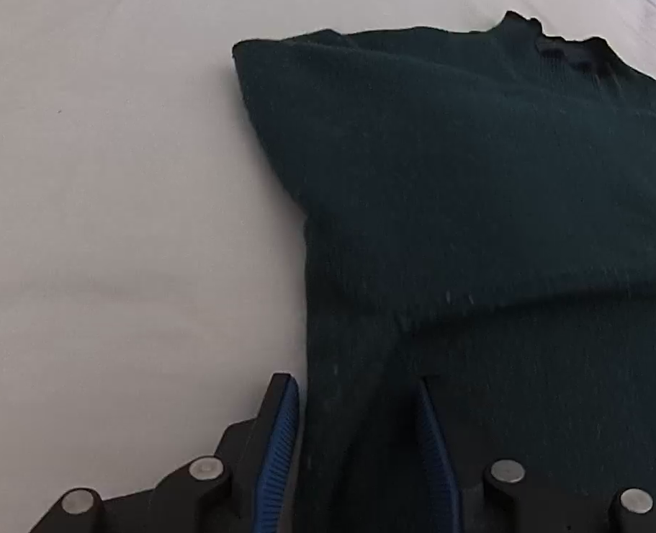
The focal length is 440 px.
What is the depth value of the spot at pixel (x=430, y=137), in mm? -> roughly 156 millimeters
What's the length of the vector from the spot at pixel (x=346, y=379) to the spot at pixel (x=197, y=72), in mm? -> roughly 161 millimeters
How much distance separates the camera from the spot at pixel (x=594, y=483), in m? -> roughly 0.103 meters
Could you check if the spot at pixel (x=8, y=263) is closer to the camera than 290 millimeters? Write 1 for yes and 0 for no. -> 1
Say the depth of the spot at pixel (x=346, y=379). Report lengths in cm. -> roughly 11.2 centimeters
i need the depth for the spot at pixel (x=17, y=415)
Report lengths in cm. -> roughly 9.9 centimeters
